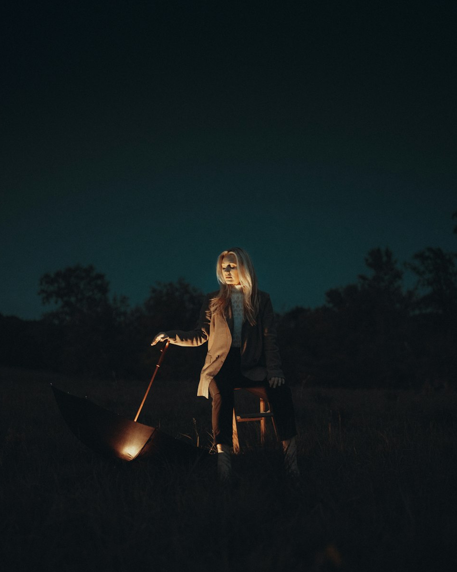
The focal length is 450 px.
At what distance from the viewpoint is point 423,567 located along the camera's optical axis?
76.9 inches

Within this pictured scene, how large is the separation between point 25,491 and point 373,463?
2413 millimetres

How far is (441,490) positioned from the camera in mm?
2829

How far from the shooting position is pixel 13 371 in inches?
544

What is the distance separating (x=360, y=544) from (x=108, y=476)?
1.73 m

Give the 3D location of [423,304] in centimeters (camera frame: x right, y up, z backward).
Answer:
(792, -76, -1843)

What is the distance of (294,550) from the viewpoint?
210cm

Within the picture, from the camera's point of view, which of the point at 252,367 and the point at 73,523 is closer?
the point at 73,523

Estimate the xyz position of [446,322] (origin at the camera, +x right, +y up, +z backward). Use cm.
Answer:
(848, -144, -1768)

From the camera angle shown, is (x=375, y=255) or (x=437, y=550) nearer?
(x=437, y=550)

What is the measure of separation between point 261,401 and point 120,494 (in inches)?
61.4

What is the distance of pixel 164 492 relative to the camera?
291 cm

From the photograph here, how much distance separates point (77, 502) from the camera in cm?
270

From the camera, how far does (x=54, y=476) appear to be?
3098 mm

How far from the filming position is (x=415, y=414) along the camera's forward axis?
19.5 ft

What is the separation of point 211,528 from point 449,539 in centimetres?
112

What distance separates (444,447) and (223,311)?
2.19 m

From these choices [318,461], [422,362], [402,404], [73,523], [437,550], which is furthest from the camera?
[422,362]

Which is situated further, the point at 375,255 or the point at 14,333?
the point at 375,255

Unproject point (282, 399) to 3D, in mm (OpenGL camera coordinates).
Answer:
(419, -884, -3544)

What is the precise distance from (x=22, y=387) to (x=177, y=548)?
8236 mm

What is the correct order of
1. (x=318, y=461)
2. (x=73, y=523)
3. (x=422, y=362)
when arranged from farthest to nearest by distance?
1. (x=422, y=362)
2. (x=318, y=461)
3. (x=73, y=523)

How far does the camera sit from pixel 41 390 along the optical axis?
28.8 ft
